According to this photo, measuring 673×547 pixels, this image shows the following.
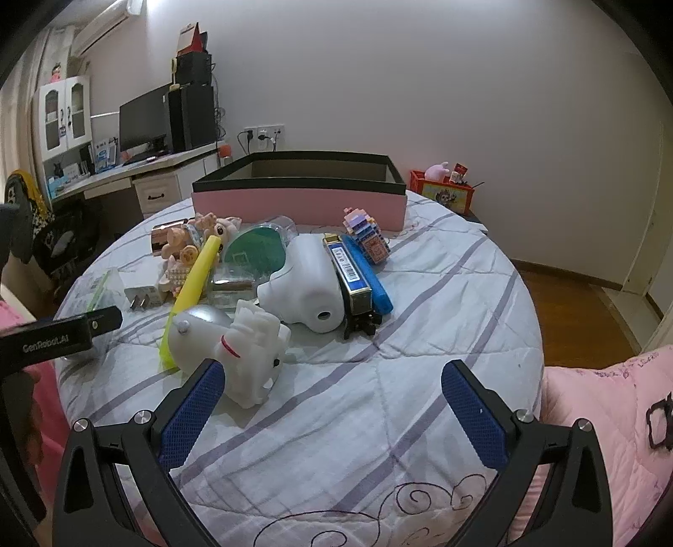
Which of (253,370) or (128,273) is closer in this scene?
(253,370)

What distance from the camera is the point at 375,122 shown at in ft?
3.844

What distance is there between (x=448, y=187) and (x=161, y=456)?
138.2 centimetres

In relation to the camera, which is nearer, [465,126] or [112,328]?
[112,328]

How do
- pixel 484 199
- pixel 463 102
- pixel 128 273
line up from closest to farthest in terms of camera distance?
1. pixel 128 273
2. pixel 463 102
3. pixel 484 199

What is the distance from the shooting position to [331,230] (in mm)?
295

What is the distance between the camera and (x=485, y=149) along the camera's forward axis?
1.148 metres

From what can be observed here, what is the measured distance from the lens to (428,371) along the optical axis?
143mm

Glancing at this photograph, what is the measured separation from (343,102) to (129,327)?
141.7 cm

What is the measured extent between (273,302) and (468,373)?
120mm

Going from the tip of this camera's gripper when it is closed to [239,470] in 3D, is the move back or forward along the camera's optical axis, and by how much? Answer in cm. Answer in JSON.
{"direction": "back", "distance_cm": 3.6}

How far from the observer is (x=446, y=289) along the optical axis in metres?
0.209

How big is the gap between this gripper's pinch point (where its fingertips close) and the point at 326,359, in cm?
2.5

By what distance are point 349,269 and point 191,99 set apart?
1.379 m

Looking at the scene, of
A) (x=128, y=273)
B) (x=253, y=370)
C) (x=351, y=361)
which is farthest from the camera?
(x=128, y=273)

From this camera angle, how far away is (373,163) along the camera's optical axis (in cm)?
45.4

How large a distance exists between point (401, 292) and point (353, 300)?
5.8cm

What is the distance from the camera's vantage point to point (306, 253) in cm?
16.6

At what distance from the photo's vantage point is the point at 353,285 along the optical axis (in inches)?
6.65

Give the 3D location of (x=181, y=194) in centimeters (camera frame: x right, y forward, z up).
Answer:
(-68.8, 99.7, 43.3)

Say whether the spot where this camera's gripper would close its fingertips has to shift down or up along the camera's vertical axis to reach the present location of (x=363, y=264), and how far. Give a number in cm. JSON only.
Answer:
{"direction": "up", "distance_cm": 5.5}

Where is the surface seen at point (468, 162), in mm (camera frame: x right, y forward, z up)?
(795, 1220, 731)

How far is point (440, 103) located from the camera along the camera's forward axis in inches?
41.10

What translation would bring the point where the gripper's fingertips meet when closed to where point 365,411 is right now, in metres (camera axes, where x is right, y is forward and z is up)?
(0.017, -0.005, -0.027)

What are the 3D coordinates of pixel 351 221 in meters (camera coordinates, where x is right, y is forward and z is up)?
(0.018, 0.223, 0.059)

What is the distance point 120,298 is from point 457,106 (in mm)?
1587

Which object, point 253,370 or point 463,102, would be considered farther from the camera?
point 463,102
